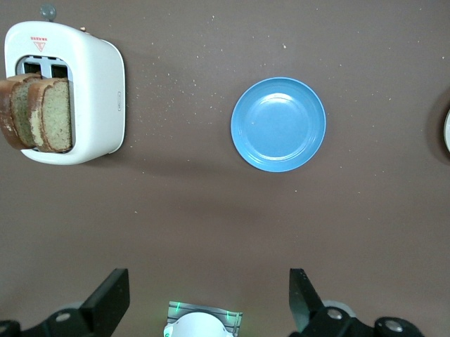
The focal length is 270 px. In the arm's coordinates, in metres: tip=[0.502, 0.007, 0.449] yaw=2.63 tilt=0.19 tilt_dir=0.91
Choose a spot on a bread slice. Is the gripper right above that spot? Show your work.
Bread slice: at (49, 105)
Going straight down, the gripper lands at: (228, 142)
Gap right in the picture ≈ -0.247 m
Gap up in the picture ≈ 0.094 m
Picture right, in the arm's axes = (cos(yaw), sin(yaw)) = (cos(2.63), sin(2.63)) = (-0.872, 0.490)
Picture up, in the arm's axes = (-sin(yaw), cos(yaw)) = (-0.490, -0.872)
Move = gap right × picture right + gap up × picture up = -0.247 × (-0.872, 0.490) + 0.094 × (-0.490, -0.872) = (0.169, -0.203) m
Goal = tip + move = (0.502, 0.007) + (0.169, -0.203) = (0.671, -0.196) m
Length of the move = √(0.169² + (-0.203)²) = 0.264 m
Lined up (within 0.02 m)? 0.264 ≥ 0.02, so no
